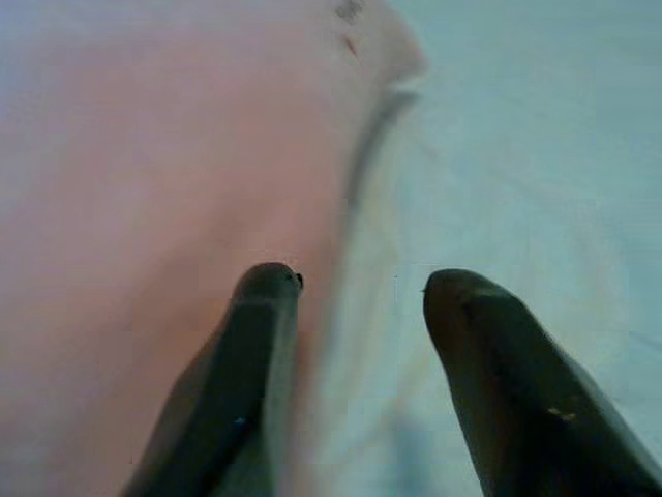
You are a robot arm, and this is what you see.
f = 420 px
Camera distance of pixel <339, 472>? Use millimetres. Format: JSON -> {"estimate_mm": 160}
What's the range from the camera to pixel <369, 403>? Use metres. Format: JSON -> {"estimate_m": 0.178}
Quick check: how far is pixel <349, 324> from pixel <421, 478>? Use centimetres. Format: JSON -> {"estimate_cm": 6.9}
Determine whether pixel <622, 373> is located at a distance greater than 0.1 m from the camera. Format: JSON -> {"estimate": true}
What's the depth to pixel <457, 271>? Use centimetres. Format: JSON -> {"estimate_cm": 9.4}
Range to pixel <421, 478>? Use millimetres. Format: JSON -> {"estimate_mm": 159}
